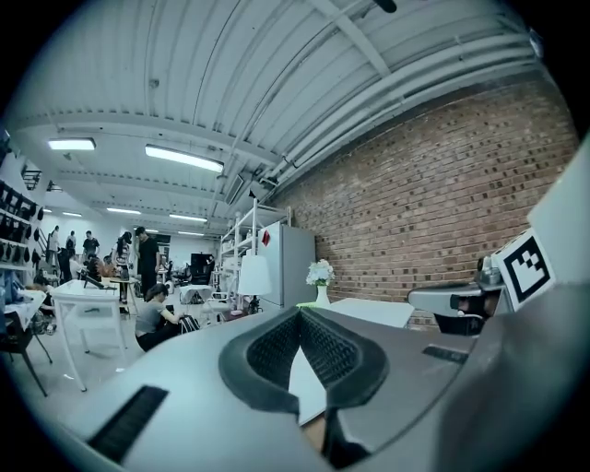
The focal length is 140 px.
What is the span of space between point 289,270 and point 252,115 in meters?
1.992

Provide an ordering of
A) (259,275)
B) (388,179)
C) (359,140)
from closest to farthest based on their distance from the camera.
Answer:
(259,275), (388,179), (359,140)

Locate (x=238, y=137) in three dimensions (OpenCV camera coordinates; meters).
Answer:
(-0.797, -1.363, 1.597)

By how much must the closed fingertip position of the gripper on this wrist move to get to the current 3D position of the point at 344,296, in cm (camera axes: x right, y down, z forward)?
(51.4, 59.7, 130.7)

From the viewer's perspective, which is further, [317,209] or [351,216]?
[317,209]

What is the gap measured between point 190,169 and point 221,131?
4.278 feet

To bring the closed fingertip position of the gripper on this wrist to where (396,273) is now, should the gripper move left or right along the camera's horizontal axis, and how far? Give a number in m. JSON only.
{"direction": "right", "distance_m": 0.857}

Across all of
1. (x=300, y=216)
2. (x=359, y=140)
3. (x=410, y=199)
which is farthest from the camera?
(x=300, y=216)

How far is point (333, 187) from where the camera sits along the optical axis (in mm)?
1688

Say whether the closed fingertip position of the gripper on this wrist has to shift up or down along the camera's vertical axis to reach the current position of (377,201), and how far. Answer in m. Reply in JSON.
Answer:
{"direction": "up", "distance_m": 0.402}

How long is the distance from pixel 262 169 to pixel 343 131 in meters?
1.745

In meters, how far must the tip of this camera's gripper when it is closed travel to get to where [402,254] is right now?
1.277

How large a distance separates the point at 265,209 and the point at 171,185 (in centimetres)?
287.8

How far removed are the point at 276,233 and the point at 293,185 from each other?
1290 mm

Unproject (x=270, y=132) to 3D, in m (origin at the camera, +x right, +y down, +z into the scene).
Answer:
(-0.386, -1.562, 1.775)

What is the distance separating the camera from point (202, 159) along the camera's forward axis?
166.1cm

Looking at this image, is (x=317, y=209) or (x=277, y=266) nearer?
(x=277, y=266)

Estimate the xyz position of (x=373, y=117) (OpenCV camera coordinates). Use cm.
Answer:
(82.1, -127.4, 110.0)

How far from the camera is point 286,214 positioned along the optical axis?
7.424 ft

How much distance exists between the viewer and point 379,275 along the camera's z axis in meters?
1.157

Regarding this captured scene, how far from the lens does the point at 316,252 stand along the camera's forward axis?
1.809 meters

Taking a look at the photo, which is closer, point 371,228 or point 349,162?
point 371,228

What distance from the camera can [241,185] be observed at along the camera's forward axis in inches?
101.91

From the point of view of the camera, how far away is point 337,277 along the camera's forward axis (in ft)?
4.967

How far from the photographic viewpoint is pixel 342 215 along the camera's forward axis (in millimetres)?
1552

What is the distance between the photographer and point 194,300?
313.0cm

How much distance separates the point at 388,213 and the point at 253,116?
79.50 inches
